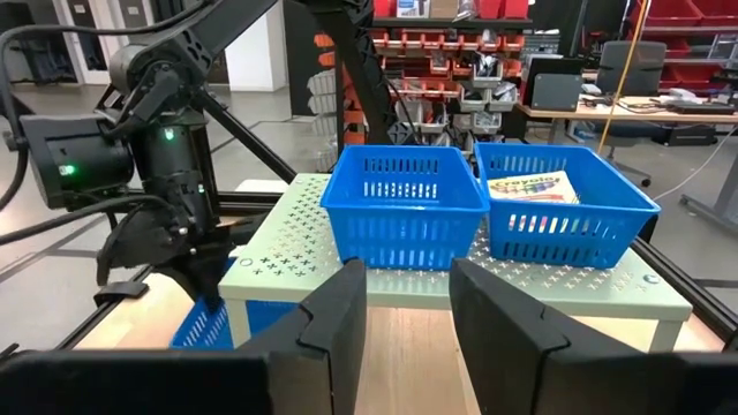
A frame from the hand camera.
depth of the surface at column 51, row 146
0.29 m.
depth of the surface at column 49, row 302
1.67 m.
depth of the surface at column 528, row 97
2.01 m.
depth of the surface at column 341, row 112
2.48 m.
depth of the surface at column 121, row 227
0.32 m.
